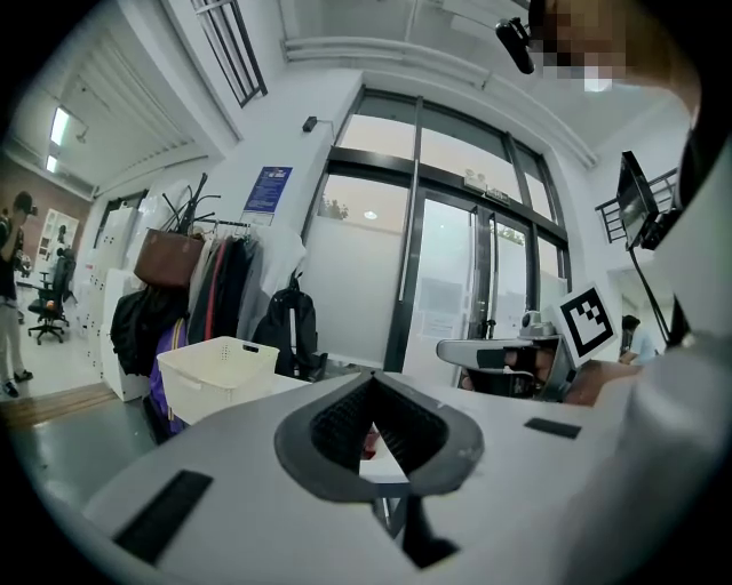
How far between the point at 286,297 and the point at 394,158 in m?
1.726

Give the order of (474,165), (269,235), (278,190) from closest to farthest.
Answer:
(269,235), (278,190), (474,165)

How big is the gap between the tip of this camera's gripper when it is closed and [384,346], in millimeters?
1414

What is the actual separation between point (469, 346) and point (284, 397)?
0.170 m

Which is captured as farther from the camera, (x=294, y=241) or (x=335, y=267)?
(x=335, y=267)

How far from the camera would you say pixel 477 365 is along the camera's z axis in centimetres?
14.9

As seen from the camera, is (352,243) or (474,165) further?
(474,165)

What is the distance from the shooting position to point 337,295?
147.0 cm

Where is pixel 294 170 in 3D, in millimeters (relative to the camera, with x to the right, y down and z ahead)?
(-618, -981, 1203)

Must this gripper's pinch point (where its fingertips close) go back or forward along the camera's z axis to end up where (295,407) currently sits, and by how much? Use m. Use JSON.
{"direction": "back", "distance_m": 0.046}

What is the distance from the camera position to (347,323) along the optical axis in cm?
145.0

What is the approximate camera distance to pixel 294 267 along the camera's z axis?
0.984 metres

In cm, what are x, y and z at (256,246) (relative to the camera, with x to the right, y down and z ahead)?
(-66.4, -25.2, 90.2)

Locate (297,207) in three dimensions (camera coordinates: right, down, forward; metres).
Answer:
(-0.556, -0.639, 1.223)

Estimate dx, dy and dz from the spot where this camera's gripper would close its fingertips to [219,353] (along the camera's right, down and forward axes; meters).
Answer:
(-0.592, 0.200, 0.414)

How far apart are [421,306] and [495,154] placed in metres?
2.652

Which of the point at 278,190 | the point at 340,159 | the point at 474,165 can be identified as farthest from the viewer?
the point at 474,165

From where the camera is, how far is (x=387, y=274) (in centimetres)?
151.4

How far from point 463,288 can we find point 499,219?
979 millimetres

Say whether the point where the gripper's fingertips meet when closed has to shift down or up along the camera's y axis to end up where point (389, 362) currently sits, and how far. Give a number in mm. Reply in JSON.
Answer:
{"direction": "down", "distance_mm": 575}

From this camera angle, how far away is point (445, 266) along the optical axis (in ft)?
5.078

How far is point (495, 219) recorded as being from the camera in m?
1.592

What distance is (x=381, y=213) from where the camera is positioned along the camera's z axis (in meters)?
1.596

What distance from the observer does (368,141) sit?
164.6 centimetres

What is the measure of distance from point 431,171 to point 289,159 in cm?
140.5

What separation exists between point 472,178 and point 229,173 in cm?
252.1

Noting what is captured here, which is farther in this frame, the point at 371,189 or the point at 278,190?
the point at 371,189
